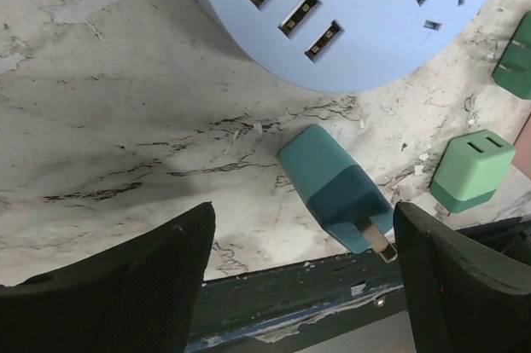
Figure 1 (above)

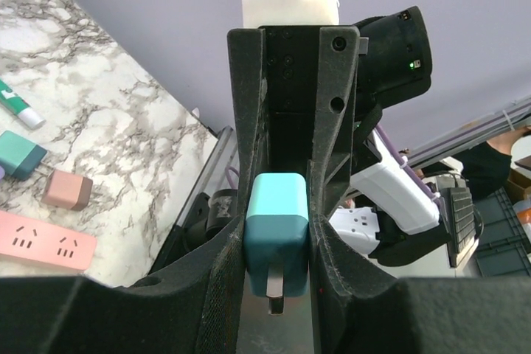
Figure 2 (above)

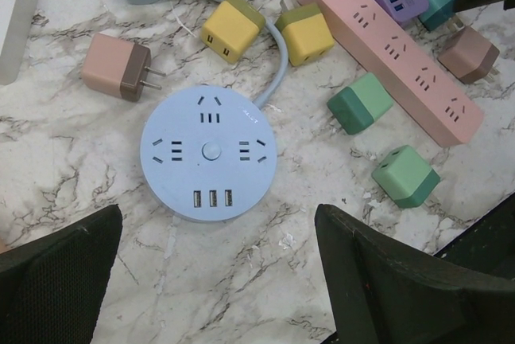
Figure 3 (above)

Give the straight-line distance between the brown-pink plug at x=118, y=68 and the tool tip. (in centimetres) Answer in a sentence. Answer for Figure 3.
The gap is 17.2 centimeters.

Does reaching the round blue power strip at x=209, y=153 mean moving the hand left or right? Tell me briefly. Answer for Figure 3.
Left, judging by the image.

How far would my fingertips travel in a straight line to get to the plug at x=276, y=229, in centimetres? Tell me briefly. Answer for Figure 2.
About 2.3 centimeters from the plug at x=276, y=229.

